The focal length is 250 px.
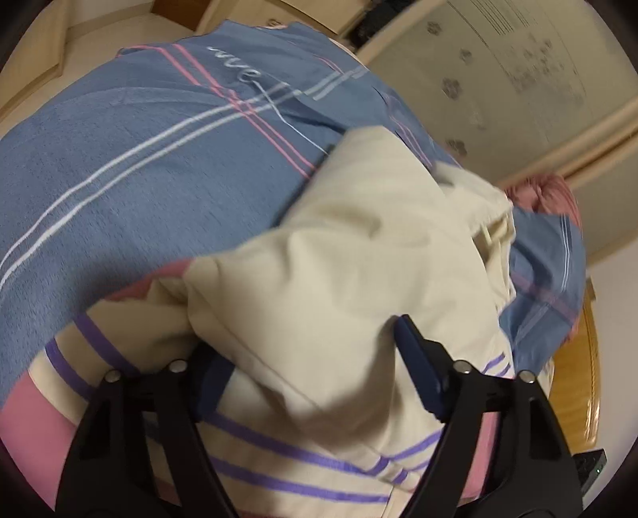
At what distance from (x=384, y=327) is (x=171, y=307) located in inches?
3.75

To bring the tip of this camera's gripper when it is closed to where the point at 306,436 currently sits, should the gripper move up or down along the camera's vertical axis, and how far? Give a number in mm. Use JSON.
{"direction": "down", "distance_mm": 47}

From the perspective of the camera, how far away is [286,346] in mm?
85

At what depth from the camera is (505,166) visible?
2.463 feet

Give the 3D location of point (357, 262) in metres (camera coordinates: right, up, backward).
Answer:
(0.018, -0.003, -0.114)

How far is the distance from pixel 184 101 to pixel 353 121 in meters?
0.22

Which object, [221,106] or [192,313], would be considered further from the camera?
[221,106]

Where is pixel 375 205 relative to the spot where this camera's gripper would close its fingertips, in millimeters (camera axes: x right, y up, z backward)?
(33, 64, -8)

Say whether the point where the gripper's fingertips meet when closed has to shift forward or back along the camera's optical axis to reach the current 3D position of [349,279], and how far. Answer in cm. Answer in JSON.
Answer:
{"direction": "back", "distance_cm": 2.0}

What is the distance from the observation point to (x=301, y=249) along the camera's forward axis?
107 mm

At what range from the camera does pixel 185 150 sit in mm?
132

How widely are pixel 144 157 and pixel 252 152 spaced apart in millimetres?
79

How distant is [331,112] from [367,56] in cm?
60.2

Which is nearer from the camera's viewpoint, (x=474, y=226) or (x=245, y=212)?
(x=245, y=212)

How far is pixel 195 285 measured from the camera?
3.35 inches

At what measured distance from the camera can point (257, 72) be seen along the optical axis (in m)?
0.18

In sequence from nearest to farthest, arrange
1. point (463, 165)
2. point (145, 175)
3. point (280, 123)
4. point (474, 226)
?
point (145, 175), point (280, 123), point (474, 226), point (463, 165)

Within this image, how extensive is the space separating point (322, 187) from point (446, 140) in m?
0.88

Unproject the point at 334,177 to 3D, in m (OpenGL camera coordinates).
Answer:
(0.010, 0.052, -0.159)

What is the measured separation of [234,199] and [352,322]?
102mm

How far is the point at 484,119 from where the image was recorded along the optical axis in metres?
0.65

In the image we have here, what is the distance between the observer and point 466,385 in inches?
2.40

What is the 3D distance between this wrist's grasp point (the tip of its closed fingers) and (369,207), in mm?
68

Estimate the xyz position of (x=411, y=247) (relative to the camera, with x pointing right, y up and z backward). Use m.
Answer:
(0.051, 0.004, -0.130)

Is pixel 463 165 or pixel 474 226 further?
pixel 463 165

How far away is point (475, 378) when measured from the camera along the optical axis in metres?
0.06

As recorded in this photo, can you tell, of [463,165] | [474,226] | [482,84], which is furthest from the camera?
[463,165]
